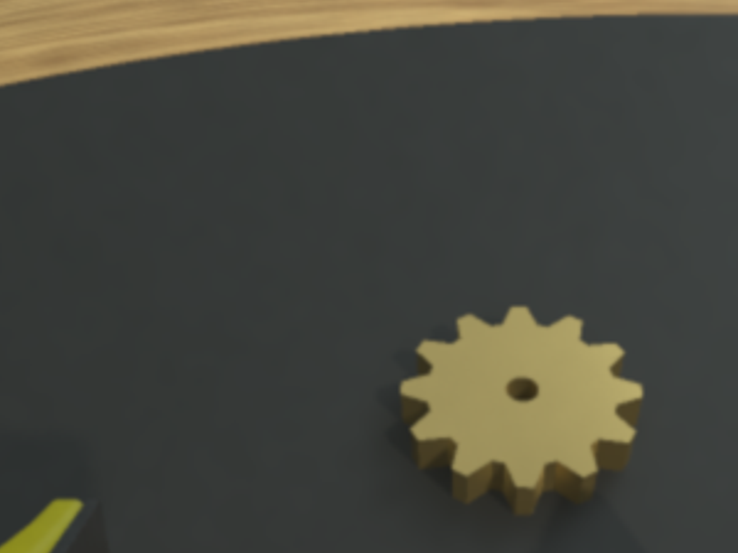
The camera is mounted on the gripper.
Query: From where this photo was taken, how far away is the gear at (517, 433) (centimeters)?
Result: 17.8
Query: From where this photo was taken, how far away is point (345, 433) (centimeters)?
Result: 19.4
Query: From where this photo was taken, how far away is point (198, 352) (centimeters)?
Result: 21.8
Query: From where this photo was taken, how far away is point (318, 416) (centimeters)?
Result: 19.9
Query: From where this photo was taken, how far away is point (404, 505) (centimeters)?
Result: 17.8
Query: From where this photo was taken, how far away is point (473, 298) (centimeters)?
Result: 22.5
